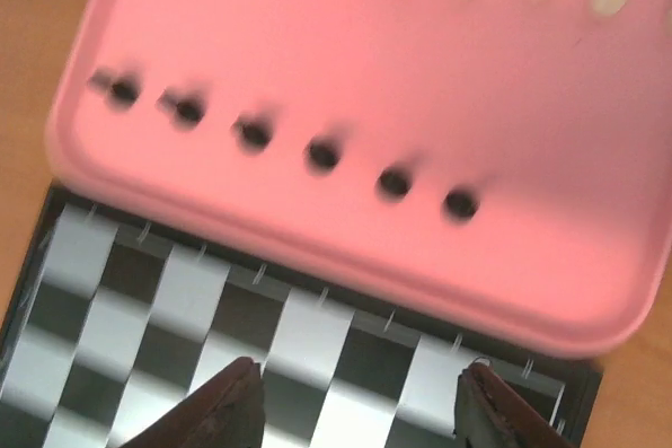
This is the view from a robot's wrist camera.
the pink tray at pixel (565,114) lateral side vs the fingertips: right
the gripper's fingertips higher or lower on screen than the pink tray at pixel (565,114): lower
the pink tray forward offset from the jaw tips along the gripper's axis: 0.141 meters
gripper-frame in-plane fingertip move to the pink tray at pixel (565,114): 0.094 meters to the right and 0.031 meters up
